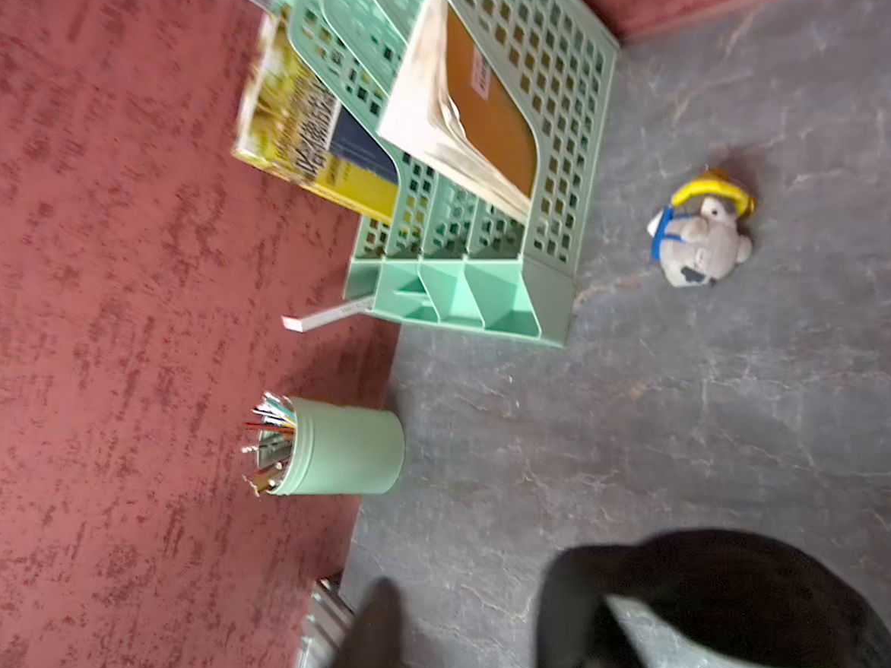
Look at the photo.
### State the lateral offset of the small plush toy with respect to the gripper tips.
17.3 cm right.

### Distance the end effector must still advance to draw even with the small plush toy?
32.1 cm.

